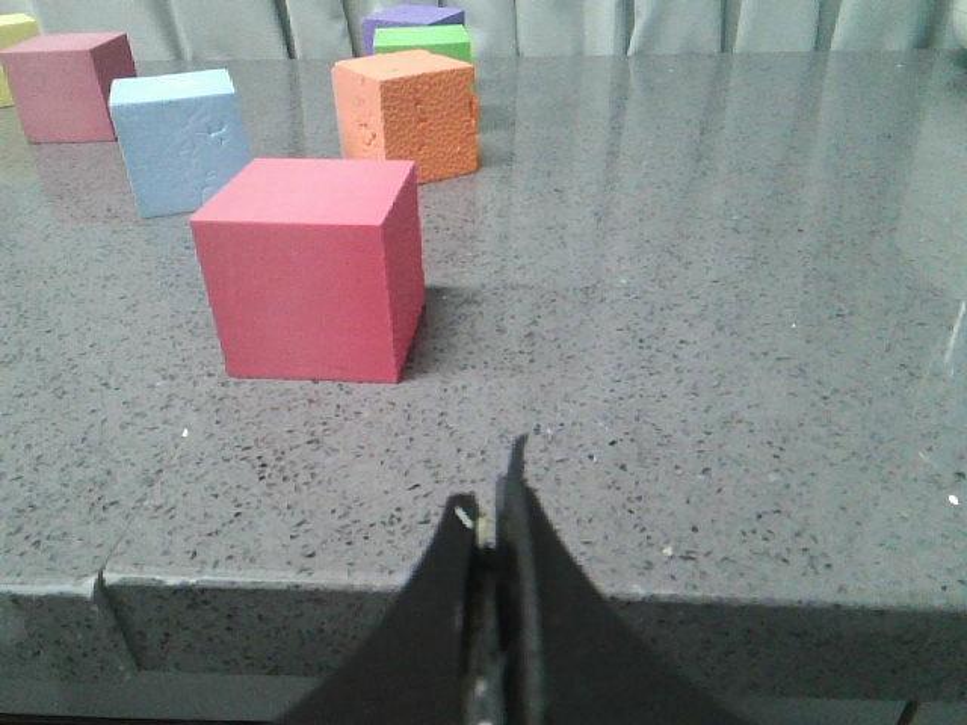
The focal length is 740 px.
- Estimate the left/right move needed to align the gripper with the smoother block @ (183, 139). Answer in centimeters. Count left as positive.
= 15.7
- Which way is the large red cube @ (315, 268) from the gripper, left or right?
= left
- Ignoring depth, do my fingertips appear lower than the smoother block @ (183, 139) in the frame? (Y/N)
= Y
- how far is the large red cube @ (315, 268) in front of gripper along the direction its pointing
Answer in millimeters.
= 134
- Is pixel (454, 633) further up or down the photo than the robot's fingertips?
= down
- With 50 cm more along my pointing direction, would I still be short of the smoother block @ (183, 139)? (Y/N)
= N
